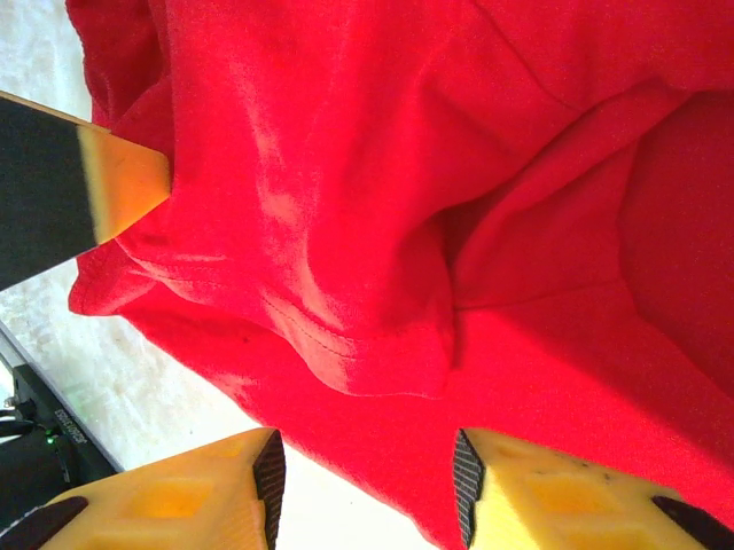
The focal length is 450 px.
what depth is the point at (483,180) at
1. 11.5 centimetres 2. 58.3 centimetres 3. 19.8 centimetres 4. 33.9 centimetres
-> 1
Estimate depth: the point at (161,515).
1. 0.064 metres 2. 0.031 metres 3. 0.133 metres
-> 1
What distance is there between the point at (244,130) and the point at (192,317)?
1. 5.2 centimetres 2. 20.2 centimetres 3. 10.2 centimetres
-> 3
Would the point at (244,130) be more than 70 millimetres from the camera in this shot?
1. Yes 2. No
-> 1
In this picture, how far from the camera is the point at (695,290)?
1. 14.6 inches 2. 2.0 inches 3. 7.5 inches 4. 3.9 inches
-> 4
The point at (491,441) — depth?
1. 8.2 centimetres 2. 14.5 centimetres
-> 1
